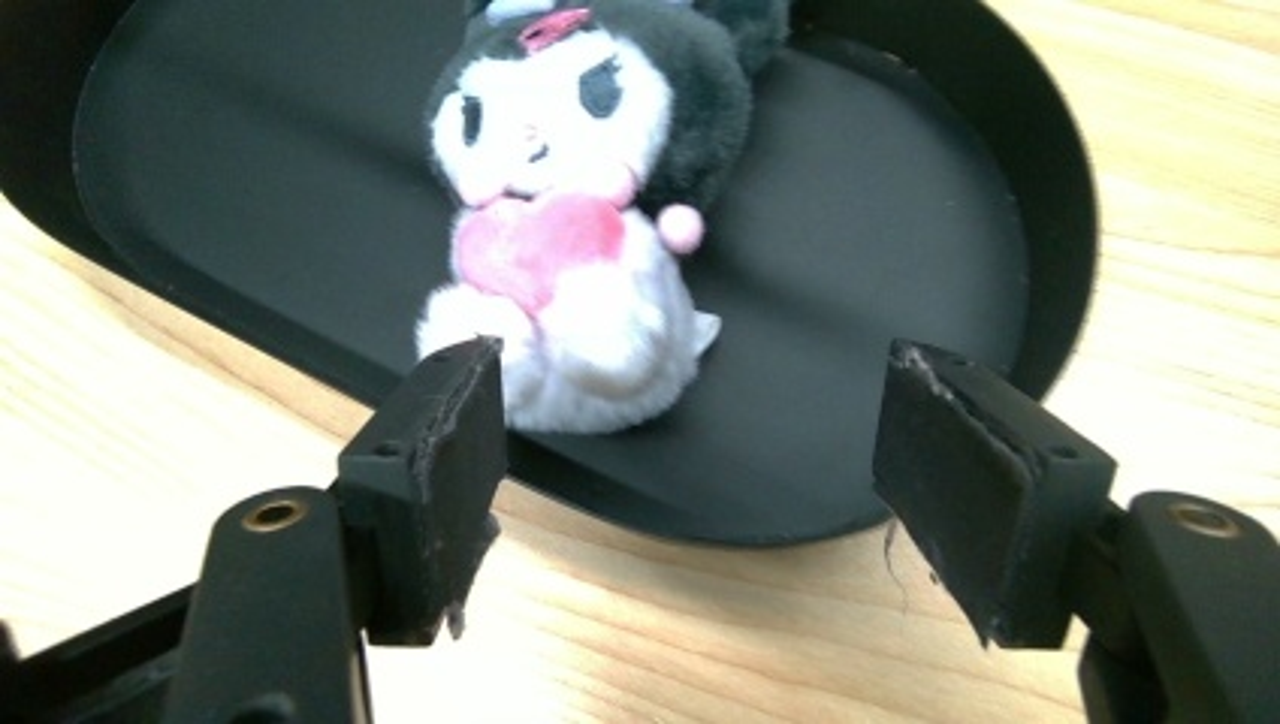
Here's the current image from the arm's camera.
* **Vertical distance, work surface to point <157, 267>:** 0.0 centimetres
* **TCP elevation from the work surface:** 5.0 centimetres
